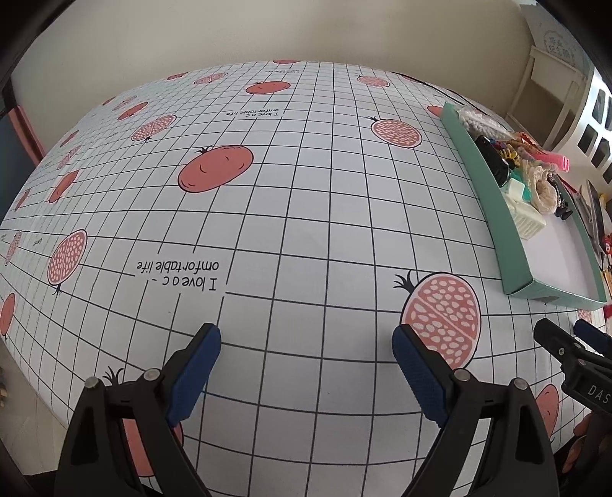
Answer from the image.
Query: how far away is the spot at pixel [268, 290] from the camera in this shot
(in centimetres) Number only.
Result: 13.1
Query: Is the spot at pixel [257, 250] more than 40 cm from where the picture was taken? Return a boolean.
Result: False
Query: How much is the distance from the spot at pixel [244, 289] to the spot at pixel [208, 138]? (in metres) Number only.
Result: 0.181
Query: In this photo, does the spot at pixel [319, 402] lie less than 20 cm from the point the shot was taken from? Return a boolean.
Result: True
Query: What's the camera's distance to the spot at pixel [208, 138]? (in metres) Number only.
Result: 0.209
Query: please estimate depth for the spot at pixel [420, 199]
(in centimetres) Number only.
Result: 17.0
